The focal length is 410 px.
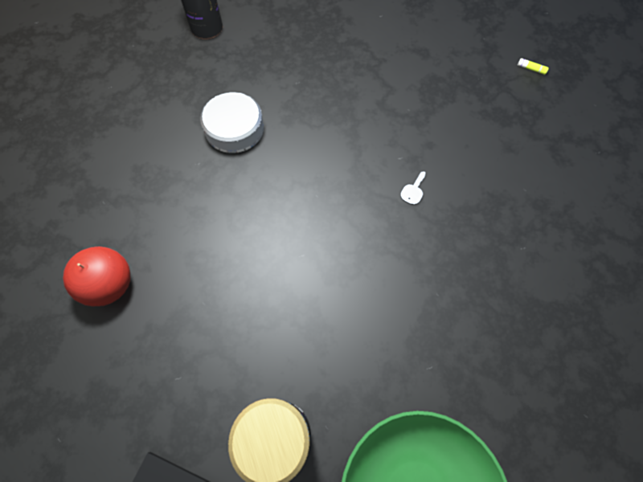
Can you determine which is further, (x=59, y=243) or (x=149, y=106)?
(x=149, y=106)

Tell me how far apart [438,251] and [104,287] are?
40.1cm

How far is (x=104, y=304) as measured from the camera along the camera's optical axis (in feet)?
1.53

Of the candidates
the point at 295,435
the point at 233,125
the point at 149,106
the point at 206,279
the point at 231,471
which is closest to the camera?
the point at 295,435

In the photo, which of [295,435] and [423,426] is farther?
[423,426]

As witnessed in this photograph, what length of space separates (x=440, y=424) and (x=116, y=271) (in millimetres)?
390

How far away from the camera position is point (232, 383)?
1.515 ft

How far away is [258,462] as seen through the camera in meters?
0.32

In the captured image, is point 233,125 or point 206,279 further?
point 233,125

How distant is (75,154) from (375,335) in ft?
1.60

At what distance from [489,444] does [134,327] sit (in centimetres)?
42.4

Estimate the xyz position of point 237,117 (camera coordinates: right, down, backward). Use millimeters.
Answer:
(-116, -171, -564)

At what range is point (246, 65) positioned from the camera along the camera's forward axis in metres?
0.65

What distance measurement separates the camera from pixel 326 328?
1.597ft

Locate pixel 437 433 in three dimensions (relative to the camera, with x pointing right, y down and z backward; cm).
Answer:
(12.2, 20.3, -42.9)

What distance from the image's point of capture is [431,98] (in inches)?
24.63

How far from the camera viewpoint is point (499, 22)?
691mm

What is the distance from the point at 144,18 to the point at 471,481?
0.81 meters

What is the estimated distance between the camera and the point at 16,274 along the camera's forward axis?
0.51 m

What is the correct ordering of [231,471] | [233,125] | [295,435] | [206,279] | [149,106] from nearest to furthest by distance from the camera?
[295,435] < [231,471] < [206,279] < [233,125] < [149,106]

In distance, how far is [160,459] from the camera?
424mm

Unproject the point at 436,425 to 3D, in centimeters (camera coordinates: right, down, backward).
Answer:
(12.1, 19.3, -42.5)

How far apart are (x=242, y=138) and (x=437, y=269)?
1.027ft
